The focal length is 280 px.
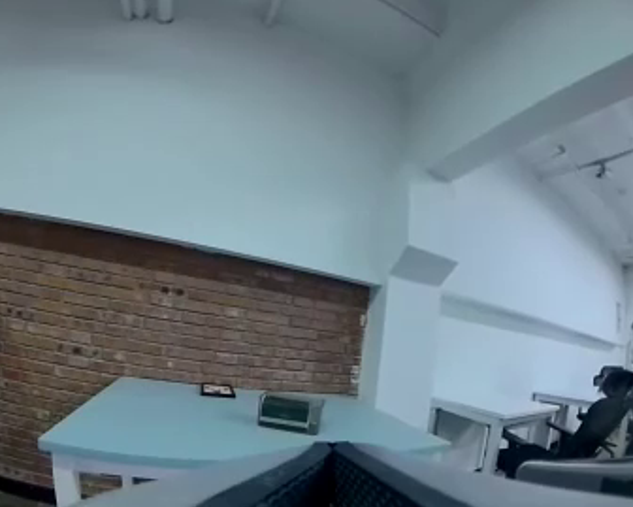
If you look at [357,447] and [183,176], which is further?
[183,176]

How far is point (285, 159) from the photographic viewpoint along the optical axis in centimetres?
155.2

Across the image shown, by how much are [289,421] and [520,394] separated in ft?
8.54

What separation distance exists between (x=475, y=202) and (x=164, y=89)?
232.4cm

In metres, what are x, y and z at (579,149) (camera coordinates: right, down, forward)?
(2.578, -1.170, 2.205)

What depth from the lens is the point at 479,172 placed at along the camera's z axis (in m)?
2.34

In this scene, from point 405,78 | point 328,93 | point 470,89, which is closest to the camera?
point 470,89

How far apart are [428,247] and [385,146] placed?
785 millimetres

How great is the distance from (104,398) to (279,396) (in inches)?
24.38

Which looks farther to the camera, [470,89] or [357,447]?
[470,89]

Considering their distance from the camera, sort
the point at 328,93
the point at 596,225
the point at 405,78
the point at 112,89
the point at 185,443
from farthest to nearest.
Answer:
1. the point at 596,225
2. the point at 405,78
3. the point at 328,93
4. the point at 112,89
5. the point at 185,443

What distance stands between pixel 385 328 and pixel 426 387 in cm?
47.4

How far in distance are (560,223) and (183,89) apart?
156.83 inches

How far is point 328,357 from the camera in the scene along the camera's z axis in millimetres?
1527

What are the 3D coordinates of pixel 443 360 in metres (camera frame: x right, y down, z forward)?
(0.934, 0.767, 1.856)

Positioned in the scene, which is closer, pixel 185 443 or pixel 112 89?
pixel 185 443

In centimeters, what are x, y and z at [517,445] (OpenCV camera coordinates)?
(114.0, 104.6, 114.8)

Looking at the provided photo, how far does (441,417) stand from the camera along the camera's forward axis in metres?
1.73

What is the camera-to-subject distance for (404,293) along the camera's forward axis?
1.58 meters

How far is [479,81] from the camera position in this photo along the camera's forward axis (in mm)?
1385

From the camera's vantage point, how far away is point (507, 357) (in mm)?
2154

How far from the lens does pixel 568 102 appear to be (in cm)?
96.2

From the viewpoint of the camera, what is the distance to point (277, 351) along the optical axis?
1.43m
